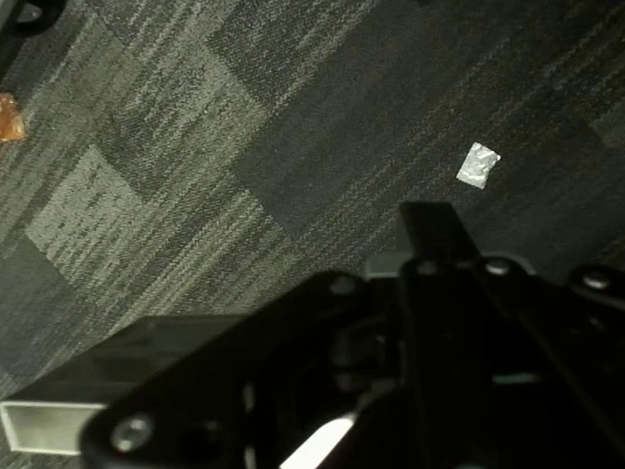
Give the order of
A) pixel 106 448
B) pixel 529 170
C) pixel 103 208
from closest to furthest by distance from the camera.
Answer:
pixel 106 448 < pixel 529 170 < pixel 103 208

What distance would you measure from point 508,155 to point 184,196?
69.1 centimetres

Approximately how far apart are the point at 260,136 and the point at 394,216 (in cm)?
32.2

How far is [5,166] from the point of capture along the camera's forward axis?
146.3 centimetres

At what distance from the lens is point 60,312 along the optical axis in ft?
4.952

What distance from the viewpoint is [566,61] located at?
991mm

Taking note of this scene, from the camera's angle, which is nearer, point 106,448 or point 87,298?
point 106,448

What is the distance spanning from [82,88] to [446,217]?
1.331 meters

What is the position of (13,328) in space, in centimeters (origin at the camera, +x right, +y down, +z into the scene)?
(-78.6, 24.9, 158.5)

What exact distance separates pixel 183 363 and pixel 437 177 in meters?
1.035

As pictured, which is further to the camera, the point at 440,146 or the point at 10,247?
the point at 10,247

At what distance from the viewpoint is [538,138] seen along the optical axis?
103.6cm

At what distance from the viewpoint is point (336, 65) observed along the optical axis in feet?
3.640

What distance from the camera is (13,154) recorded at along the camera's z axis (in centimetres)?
144.3

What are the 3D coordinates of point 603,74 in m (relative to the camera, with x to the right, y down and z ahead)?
(0.506, -0.278, 0.976)

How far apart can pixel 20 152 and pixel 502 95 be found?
1.121 m

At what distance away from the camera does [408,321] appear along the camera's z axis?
102 millimetres

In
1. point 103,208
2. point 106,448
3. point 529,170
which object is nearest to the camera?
point 106,448

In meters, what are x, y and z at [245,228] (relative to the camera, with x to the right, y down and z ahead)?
(-0.144, -0.013, 1.257)

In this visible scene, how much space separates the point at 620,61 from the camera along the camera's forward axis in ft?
3.158

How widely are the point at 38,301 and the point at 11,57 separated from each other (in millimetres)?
599

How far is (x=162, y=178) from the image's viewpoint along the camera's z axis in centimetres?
130.6

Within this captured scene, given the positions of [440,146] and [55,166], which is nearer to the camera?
[440,146]
